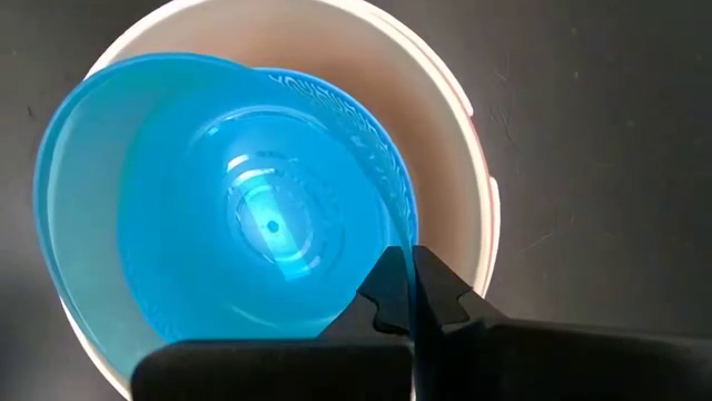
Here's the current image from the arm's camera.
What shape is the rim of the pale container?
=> Its rim is round.
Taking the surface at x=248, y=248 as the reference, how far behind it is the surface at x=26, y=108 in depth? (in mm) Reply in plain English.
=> Along the optical axis, the surface at x=26, y=108 is offset behind the surface at x=248, y=248 by 80 mm.
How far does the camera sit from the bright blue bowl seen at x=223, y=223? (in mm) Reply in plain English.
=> In this image, the depth of the bright blue bowl seen at x=223, y=223 is roughly 148 mm.
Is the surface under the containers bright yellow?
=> No, the surface is dark grey.
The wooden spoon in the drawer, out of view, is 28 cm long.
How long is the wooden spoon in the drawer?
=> 28 cm
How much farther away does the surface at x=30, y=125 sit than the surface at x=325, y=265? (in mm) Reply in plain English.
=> The distance from the camera to the surface at x=30, y=125 exceeds that to the surface at x=325, y=265 by 84 mm.
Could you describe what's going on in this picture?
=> A black gripper is at the edge of a shiny, translucent blue container, seen from above. The blue container is over a larger, pale round container with a white rim. Both are against a dark, lightly scratched surface.
